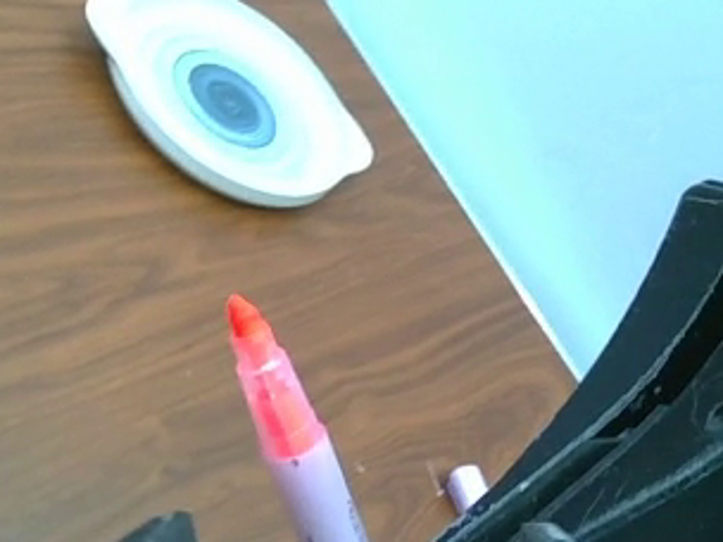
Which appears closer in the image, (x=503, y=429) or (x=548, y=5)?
(x=503, y=429)

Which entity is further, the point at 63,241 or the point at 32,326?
the point at 63,241

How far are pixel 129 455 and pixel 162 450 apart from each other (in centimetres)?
2.0

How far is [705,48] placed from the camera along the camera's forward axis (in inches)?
28.87

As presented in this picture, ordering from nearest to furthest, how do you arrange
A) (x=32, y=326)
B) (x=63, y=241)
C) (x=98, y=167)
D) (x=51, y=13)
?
(x=32, y=326) → (x=63, y=241) → (x=98, y=167) → (x=51, y=13)

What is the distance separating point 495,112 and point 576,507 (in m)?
0.72

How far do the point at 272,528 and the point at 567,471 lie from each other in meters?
0.35

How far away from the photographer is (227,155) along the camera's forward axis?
633mm

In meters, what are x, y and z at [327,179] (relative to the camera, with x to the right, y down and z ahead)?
(-0.024, -0.064, 0.679)

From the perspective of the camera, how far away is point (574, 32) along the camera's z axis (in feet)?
2.62

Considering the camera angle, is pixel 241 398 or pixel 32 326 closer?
pixel 32 326

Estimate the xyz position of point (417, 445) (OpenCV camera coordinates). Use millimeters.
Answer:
(37, 117, 609)

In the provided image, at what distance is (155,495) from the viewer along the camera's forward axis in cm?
46.8

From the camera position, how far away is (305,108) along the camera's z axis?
28.33 inches

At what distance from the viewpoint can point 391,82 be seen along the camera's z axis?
3.043 feet

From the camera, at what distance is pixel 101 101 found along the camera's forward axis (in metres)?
0.61

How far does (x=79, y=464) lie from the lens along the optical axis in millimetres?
454

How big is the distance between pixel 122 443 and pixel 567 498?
0.35 metres

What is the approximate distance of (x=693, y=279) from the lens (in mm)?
190

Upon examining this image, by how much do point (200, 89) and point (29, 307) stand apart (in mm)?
235

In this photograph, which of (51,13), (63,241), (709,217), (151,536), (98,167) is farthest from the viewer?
(51,13)

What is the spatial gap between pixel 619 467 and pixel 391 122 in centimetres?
67.0

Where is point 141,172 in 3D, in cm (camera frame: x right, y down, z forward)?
(-13.7, -6.0, 59.9)
